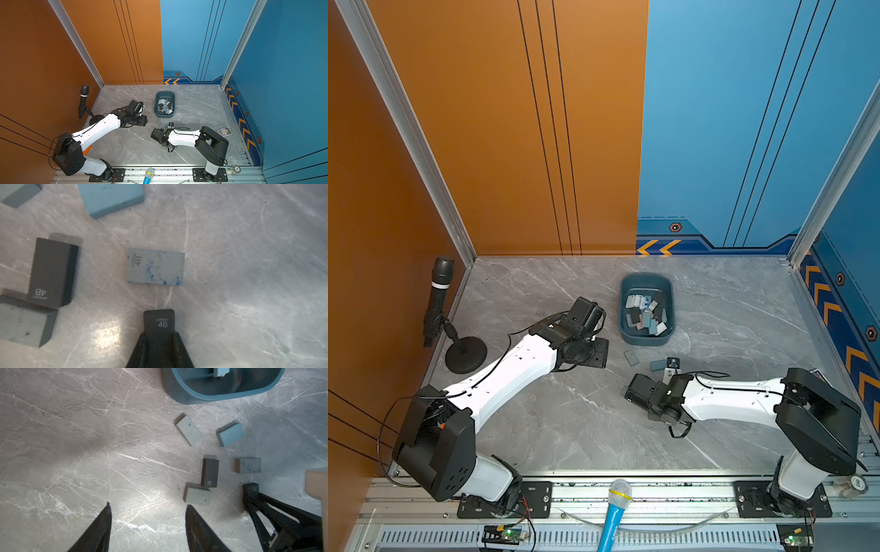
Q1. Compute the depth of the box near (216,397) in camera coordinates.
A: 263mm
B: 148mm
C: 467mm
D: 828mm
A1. B

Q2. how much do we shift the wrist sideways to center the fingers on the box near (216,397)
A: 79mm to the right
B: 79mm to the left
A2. A

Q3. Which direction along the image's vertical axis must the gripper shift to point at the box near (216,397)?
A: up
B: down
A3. A

